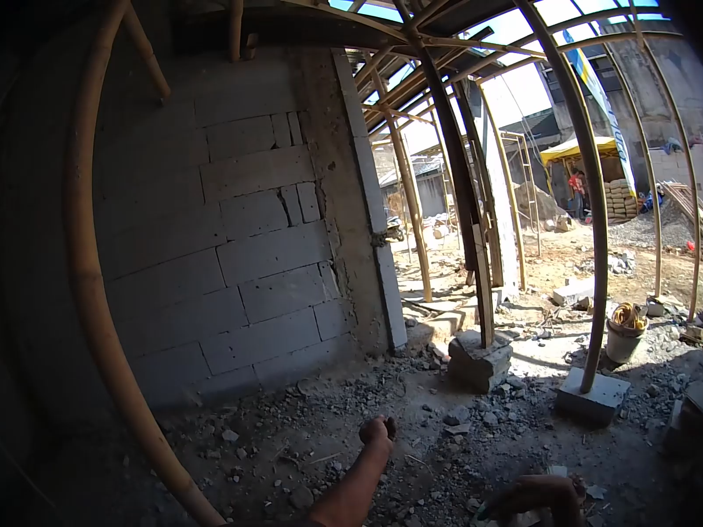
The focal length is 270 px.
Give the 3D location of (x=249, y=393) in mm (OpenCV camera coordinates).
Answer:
(-524, 664, 1203)

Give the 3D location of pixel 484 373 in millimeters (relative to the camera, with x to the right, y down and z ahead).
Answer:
(627, 507, 1080)

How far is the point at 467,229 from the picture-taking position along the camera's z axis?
1.11 m

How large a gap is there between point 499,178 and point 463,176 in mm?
1203

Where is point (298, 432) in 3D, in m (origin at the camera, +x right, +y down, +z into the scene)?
(-0.245, 0.786, 1.063)

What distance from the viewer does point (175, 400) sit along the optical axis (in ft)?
3.38

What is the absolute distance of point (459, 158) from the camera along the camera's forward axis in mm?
1053

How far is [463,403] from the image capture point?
105.4cm

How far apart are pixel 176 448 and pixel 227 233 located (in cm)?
110.0

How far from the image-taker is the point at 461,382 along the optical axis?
1.15 m

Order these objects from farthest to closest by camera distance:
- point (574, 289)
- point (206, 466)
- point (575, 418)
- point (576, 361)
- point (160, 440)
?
point (574, 289)
point (576, 361)
point (206, 466)
point (575, 418)
point (160, 440)

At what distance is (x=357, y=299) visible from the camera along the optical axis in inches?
55.59

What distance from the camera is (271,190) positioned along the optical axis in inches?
47.52

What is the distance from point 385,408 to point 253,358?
27.31 inches

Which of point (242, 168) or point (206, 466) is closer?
point (206, 466)

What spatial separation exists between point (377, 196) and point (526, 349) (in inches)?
50.92

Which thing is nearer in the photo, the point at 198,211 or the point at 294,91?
the point at 198,211

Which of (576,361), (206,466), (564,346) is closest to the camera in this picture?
(206,466)

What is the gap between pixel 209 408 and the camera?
1.13 metres

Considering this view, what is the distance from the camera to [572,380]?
0.79m

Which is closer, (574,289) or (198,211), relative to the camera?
(198,211)

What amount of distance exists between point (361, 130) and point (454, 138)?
0.53m

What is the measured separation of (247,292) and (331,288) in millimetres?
418
